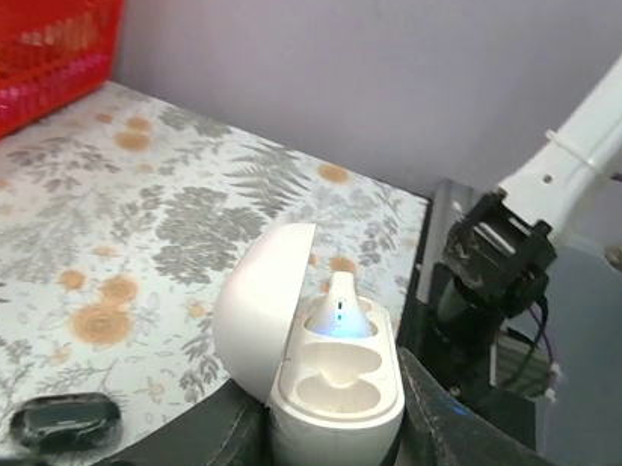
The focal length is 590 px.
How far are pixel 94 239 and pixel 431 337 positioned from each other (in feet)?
1.062

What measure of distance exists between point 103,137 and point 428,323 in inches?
16.26

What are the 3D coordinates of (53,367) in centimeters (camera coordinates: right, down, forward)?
(-18.8, 9.9, 43.4)

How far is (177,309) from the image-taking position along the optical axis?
508mm

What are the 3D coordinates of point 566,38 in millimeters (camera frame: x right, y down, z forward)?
(286, -217, 665)

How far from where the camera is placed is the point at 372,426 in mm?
94

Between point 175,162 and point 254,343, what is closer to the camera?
point 254,343

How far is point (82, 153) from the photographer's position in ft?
2.134

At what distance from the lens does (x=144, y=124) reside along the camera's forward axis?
28.63 inches

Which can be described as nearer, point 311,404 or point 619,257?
point 311,404

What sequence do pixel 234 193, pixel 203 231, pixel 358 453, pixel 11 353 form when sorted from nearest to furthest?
pixel 358 453, pixel 11 353, pixel 203 231, pixel 234 193

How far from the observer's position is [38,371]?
0.428m

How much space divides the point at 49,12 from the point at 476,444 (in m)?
0.641

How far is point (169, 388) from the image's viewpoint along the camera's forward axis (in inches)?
17.43

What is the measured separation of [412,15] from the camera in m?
0.695

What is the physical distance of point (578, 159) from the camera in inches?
17.66

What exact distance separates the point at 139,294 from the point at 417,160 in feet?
1.405
